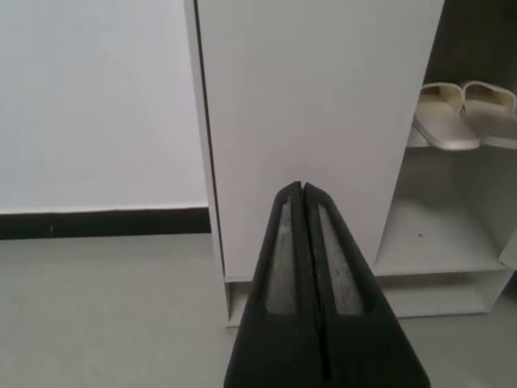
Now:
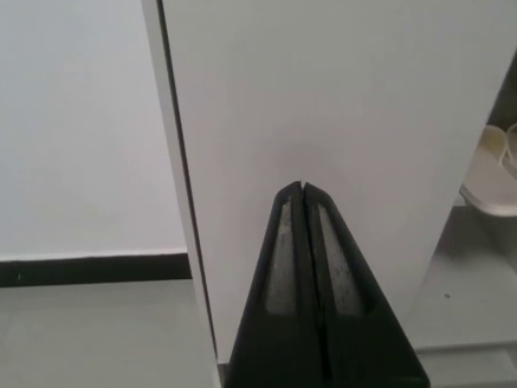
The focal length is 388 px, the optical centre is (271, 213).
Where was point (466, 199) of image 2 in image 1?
[428, 139]
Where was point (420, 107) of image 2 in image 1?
[380, 49]
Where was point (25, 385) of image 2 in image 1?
[62, 313]
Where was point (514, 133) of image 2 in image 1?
[470, 92]
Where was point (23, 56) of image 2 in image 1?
[70, 28]
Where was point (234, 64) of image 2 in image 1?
[248, 14]
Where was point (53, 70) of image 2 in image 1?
[94, 41]
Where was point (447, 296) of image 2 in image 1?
[421, 234]
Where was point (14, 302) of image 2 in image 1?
[48, 250]
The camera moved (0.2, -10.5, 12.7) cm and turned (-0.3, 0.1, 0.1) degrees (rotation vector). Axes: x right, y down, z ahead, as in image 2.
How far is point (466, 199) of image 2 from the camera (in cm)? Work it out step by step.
Match in image 1: (428, 139)
Lens distortion: small
Corrected for the turn = (428, 139) rotated by (0.3, -0.1, -0.1) degrees = (427, 137)
Disparity in y = 137 - 199 = -62 px
Pixels from centre = 137 - 213 = -76 px
Depth = (focal length * move down - pixels from centre * move ahead) / disparity = (388 * (-10.5) - (-76) * 12.7) / (-62) = (-4074 - (-965.2)) / (-62) = -3108.8 / (-62) = 50.1 cm
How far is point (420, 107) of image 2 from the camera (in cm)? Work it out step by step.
Match in image 1: (380, 49)
Lens distortion: small
Corrected for the turn = (380, 49) rotated by (0.3, -0.1, -0.1) degrees = (379, 46)
Disparity in y = 46 - 107 = -61 px
Pixels from centre = 46 - 213 = -167 px
Depth = (focal length * move down - pixels from centre * move ahead) / disparity = (388 * (-10.5) - (-167) * 12.7) / (-61) = (-4074 - (-2120.9)) / (-61) = -1953.1 / (-61) = 32.0 cm
